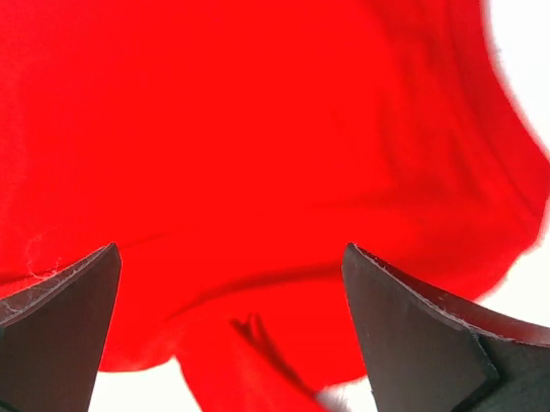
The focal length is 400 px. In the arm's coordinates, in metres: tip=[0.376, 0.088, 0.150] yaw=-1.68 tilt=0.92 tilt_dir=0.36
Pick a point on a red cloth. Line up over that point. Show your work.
Red cloth: at (229, 118)
Where the gripper would land: (335, 219)
Gap right in the picture: about -0.080 m
Gap up in the picture: about 0.073 m
Picture right, in the arm's axes = (cos(yaw), sin(yaw)) = (cos(-1.68), sin(-1.68)) = (-0.109, -0.994)
Picture up, in the arm's axes = (-sin(yaw), cos(yaw)) = (0.994, -0.109)
Move = gap right * picture right + gap up * picture up = -0.080 * (-0.109, -0.994) + 0.073 * (0.994, -0.109) = (0.081, 0.072) m
Target = tip + move = (0.376, 0.088) + (0.081, 0.072) = (0.457, 0.160) m
Length of the move = sqrt(0.081^2 + 0.072^2) = 0.108 m
Already lined up (within 0.02 m)? 0.108 >= 0.02, so no
